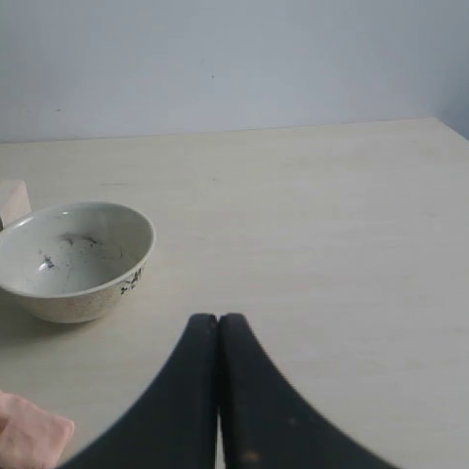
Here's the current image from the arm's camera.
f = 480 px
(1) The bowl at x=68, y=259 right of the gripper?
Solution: No
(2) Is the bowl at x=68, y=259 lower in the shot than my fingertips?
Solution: No
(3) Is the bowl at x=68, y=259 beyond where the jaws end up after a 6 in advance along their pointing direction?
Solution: Yes
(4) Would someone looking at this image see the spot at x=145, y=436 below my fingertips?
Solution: Yes
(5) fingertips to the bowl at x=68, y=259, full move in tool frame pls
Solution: 4.9 in to the left, then 4.3 in down, then 11.1 in forward
